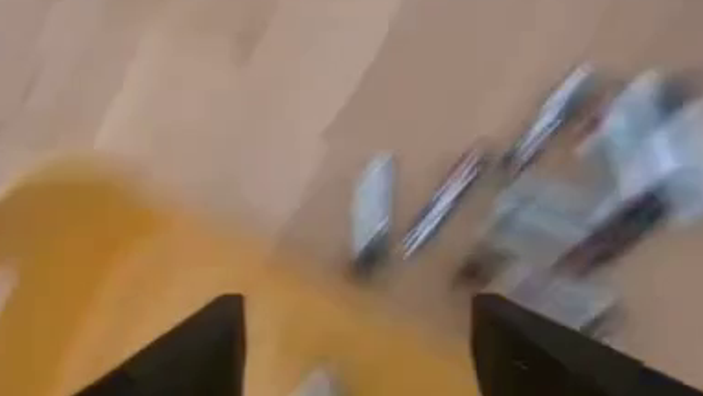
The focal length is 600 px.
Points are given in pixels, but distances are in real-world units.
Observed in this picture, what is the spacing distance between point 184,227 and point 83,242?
0.138ft

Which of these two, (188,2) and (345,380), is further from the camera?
(188,2)

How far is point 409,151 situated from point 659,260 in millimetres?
102

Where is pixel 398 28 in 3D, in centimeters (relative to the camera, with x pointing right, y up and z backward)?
(1.8, 6.9, -24.8)

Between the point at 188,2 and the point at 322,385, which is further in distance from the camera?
the point at 188,2

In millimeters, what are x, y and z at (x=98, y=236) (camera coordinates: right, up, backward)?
(-97, -15, -221)

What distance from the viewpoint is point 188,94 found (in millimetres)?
251

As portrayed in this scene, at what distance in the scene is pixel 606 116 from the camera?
23.7 cm

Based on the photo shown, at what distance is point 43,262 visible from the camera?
0.682ft

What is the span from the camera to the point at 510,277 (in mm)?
234

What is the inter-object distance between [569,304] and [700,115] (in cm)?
8.7

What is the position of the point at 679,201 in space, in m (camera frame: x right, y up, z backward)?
(0.118, -0.002, -0.224)

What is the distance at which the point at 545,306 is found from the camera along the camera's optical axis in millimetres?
232

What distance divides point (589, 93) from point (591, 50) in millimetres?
17

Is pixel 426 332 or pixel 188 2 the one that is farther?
pixel 188 2

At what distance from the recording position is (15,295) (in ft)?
0.683

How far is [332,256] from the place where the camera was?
24.0 cm

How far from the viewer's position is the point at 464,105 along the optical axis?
0.243m

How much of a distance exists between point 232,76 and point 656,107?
0.166 m

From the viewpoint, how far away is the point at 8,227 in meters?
0.182

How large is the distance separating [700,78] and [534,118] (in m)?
0.063
